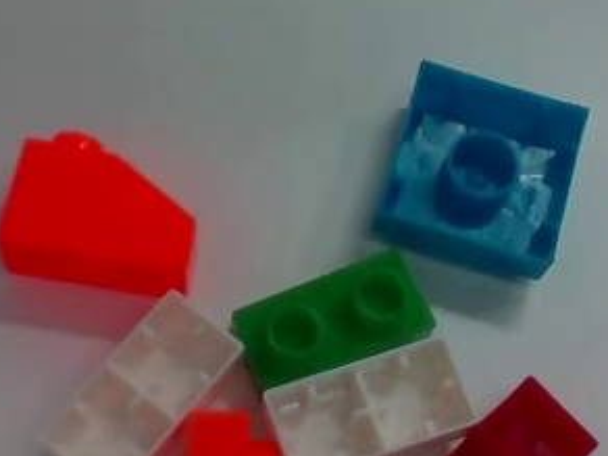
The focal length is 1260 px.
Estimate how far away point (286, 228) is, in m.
0.222
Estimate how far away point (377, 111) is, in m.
0.232
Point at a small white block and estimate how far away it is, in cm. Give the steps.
Pixel: (178, 352)
Edge pixels: (104, 363), (177, 425)
Apparent size = √((177 - 104)² + (425 - 363)²) = 96 px
Actual size ≈ 1.5 cm
Distance from the camera = focal length × actual size / apparent size = 1260 × 1.5 / 96 = 19.7 cm
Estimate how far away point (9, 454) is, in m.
0.202
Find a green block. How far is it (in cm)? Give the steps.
Pixel: (359, 311)
Edge pixels: (247, 356), (417, 289)
Apparent size = √((417 - 247)² + (356 - 289)²) = 183 px
Actual size ≈ 3.0 cm
Distance from the camera = focal length × actual size / apparent size = 1260 × 3.0 / 183 = 20.7 cm
